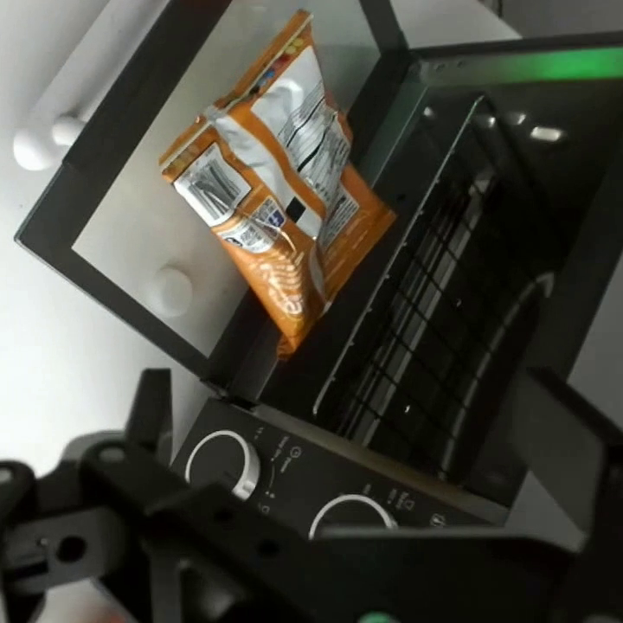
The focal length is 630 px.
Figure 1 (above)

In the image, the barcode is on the left.
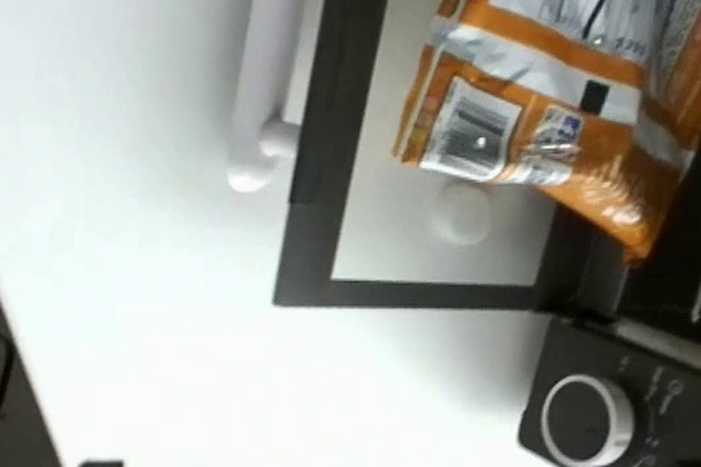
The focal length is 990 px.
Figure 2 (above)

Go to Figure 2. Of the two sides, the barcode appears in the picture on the right.
